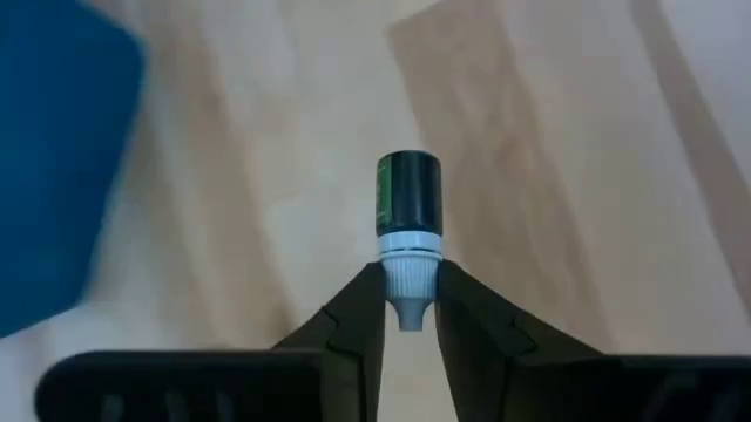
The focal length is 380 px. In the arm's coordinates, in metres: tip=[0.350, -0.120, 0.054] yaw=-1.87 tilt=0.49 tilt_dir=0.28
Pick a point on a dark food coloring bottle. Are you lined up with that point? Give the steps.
Dark food coloring bottle: at (408, 217)
Spot straight below the gripper: (413, 280)
Gap right in the picture ≈ 0.001 m
Gap up in the picture ≈ 0.017 m
Picture right, in the arm's axes = (cos(yaw), sin(yaw)) = (cos(-1.87), sin(-1.87)) = (-0.295, -0.956)
Picture up, in the arm's axes = (-sin(yaw), cos(yaw)) = (0.956, -0.295)
Move = gap right × picture right + gap up × picture up = 0.001 × (-0.295, -0.956) + 0.017 × (0.956, -0.295) = (0.016, -0.006) m
Target = tip + move = (0.350, -0.120) + (0.016, -0.006) = (0.366, -0.126) m
Length of the move = √(0.016² + (-0.006)²) = 0.017 m
Lined up (within 0.02 m)? 0.017 < 0.02, so yes
